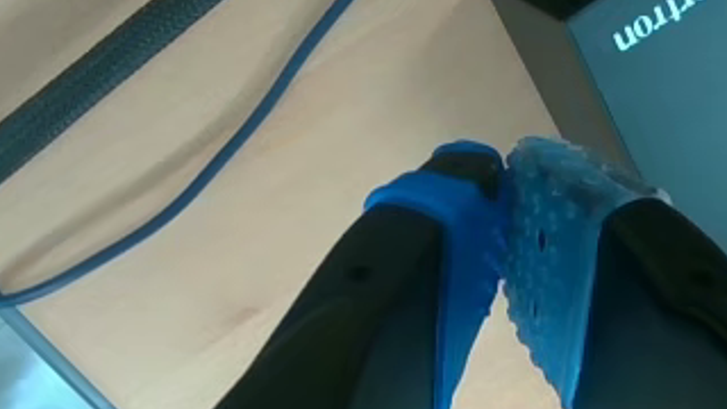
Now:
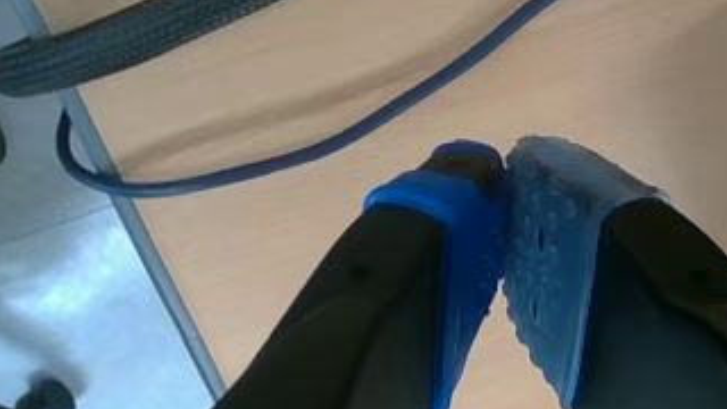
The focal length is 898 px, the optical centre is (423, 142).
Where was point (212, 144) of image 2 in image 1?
[71, 241]
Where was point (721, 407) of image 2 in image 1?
on the gripper
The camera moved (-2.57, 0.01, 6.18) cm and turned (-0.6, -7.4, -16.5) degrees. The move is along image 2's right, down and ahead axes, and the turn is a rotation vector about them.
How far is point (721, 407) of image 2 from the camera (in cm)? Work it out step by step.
In image 1: it moves with the camera, so can't triangulate
Depth by eye ~ 8.1 cm
